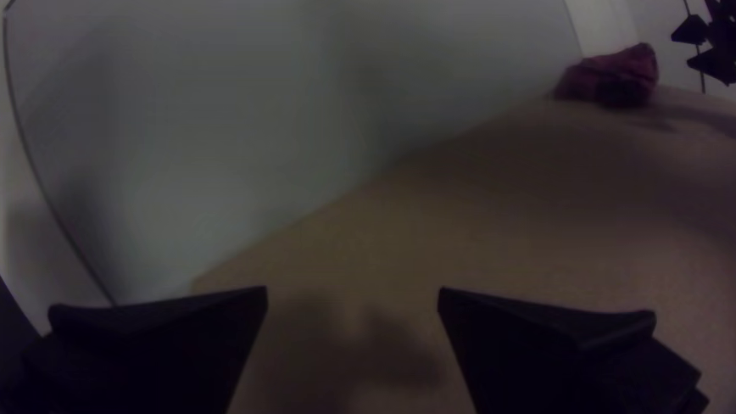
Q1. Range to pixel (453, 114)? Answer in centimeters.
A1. Approx. 74.3 cm

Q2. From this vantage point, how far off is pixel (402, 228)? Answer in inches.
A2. Approx. 13.2 in

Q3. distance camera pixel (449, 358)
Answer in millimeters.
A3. Approx. 172 mm

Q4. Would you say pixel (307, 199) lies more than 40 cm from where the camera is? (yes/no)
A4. Yes

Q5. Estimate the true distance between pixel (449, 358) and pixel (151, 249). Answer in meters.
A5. Approx. 0.719 m

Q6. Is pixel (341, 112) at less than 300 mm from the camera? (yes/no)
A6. No

